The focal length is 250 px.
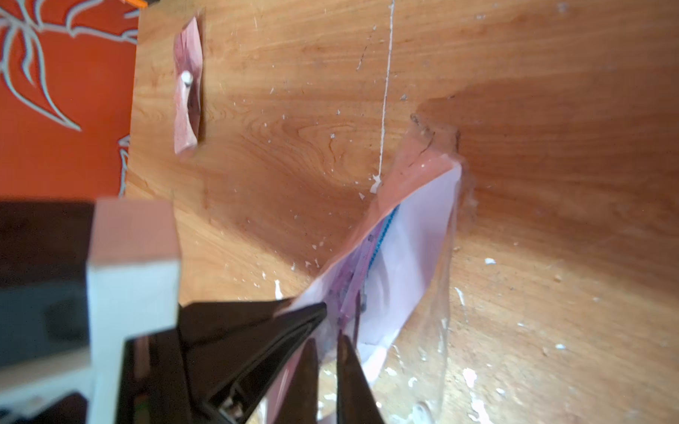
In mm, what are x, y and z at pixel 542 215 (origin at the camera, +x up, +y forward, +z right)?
(-2, 135, 105)

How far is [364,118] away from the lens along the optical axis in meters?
0.193

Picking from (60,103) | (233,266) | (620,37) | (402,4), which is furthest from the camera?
(60,103)

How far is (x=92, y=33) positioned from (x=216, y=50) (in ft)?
1.185

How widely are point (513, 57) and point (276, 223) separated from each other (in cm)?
21.2

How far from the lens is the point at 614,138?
0.397 ft

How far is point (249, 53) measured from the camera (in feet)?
0.890

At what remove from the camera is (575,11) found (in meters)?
0.128

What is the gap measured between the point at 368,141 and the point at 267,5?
19.0 cm

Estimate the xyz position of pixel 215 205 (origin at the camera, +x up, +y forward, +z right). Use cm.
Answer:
(0.8, 31.0, -15.8)

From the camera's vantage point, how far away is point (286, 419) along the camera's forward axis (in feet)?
0.201

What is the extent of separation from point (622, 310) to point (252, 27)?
0.354m

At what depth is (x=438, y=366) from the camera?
165mm

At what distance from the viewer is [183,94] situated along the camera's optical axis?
0.321m

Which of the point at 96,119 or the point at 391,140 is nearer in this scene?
the point at 391,140

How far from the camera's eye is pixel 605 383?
12.4 centimetres

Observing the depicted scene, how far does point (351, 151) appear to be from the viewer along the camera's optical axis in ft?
0.655

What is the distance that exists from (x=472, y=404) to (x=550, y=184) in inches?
4.92

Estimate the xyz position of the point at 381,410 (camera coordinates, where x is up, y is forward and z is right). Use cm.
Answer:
(-13.4, 18.6, 3.0)

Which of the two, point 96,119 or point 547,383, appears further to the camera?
point 96,119

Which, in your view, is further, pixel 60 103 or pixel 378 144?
pixel 60 103

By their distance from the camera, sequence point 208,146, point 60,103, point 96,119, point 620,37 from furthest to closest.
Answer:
point 96,119 → point 60,103 → point 208,146 → point 620,37

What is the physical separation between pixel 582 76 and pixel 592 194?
0.054 meters
